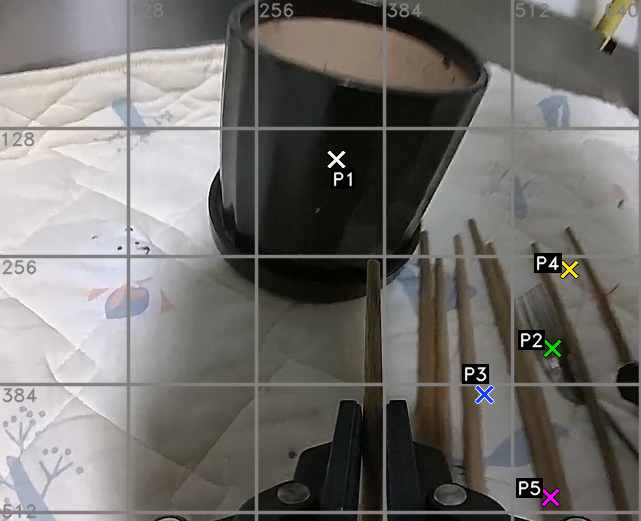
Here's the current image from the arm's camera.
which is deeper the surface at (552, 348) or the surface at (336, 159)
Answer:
The surface at (552, 348).
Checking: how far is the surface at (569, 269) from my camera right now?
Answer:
24 cm.
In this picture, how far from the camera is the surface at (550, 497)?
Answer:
14 cm.
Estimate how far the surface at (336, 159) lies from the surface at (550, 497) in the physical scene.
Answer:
17 cm.
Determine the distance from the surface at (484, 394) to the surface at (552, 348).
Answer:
6 cm.
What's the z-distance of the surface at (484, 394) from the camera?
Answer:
18 cm.
